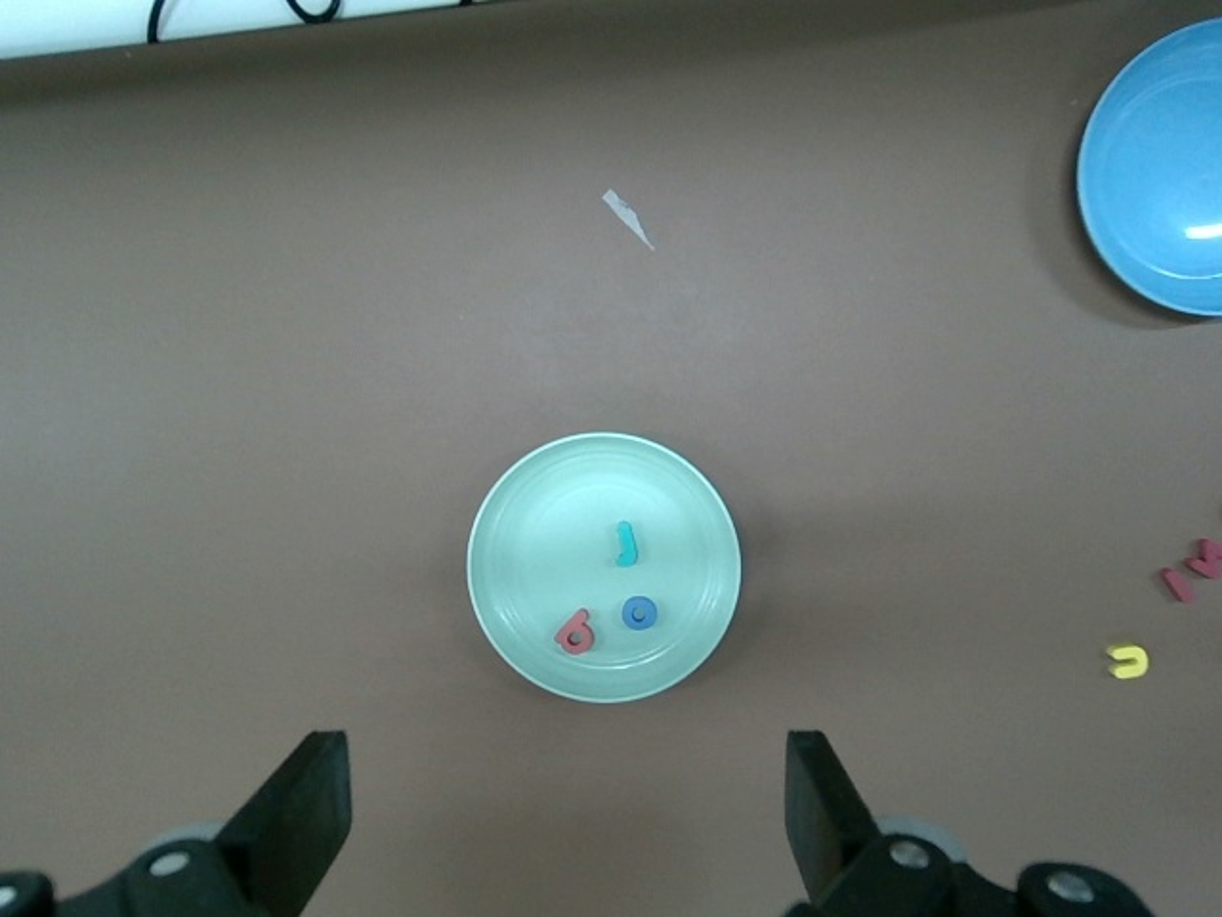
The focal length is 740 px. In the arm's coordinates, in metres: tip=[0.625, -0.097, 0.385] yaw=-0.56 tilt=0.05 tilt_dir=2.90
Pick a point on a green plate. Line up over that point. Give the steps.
Green plate: pixel (556, 537)
Going straight down, the gripper lands at: (629, 496)
Error right in the image ≈ -0.055 m
Error up in the image ≈ -0.030 m
Image right, in the arm's axes = (cos(yaw), sin(yaw)) = (cos(-0.56), sin(-0.56)) = (0.847, -0.531)
Image up, in the arm's axes = (-sin(yaw), cos(yaw)) = (0.531, 0.847)
Move = error right × image right + error up × image up = -0.055 × (0.847, -0.531) + (-0.030) × (0.531, 0.847) = (-0.063, 0.004) m
New position = tip + move = (0.625, -0.097) + (-0.063, 0.004) = (0.562, -0.093) m
Length of the move = √((-0.063)² + 0.004²) = 0.063 m
Lined up to begin with (within 0.02 m)? 0.063 ≥ 0.02, so no
